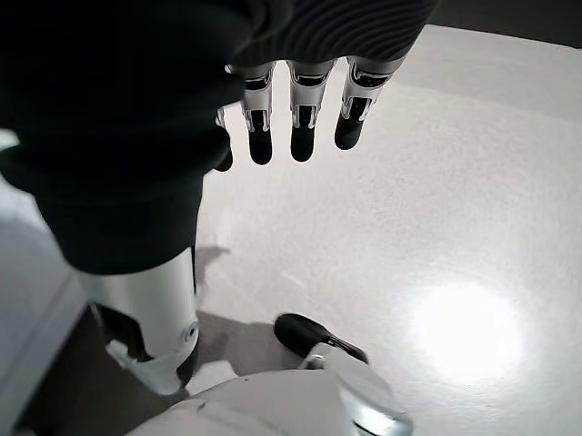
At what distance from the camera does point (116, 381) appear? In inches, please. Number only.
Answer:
25.9
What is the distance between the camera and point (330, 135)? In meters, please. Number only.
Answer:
0.754
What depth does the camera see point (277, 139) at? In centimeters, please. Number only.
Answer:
78.7
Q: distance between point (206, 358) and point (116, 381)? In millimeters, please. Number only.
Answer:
223
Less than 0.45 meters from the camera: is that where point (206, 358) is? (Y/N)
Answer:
N
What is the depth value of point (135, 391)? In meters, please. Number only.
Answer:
0.647
